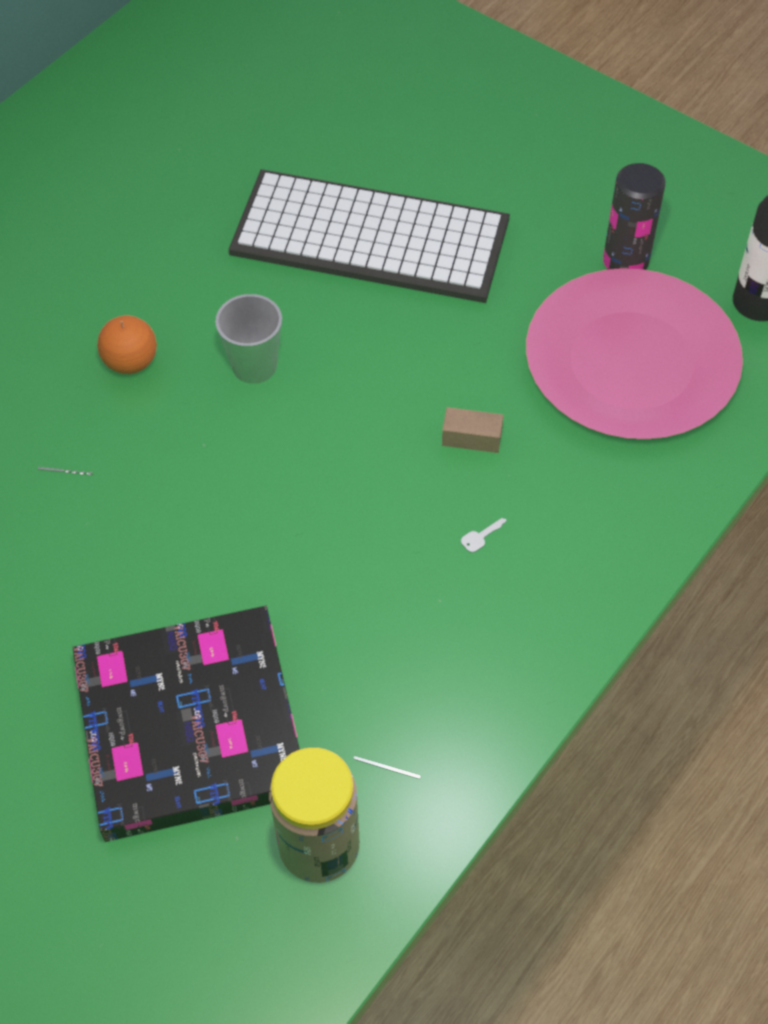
camera range to the cup located at (248, 328): 1.67 m.
spatial distance the keyboard located at (371, 235) to the spot at (61, 63): 0.50 m.
sensor-to-keyboard located at (371, 235) distance: 1.76 m.
the spot at (680, 643)/the box located at (184, 721) closer to camera: The box located at (184, 721).
the jar located at (315, 815) depth estimate: 1.26 m.
